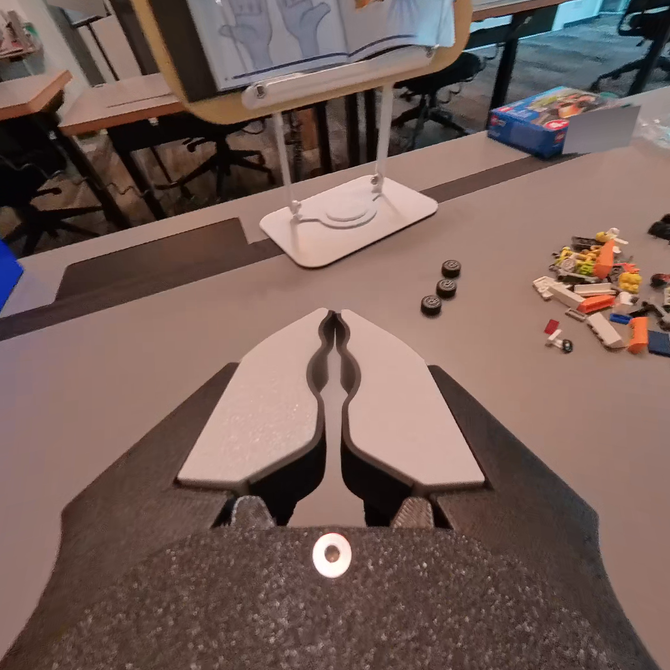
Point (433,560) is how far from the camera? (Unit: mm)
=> That's 48 millimetres.
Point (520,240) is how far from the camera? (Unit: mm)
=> That's 385 millimetres.
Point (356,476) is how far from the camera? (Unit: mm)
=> That's 71 millimetres.
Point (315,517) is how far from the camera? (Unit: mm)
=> That's 214 millimetres.
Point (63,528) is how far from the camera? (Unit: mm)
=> That's 195 millimetres.
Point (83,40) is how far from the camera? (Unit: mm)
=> That's 3663 millimetres.
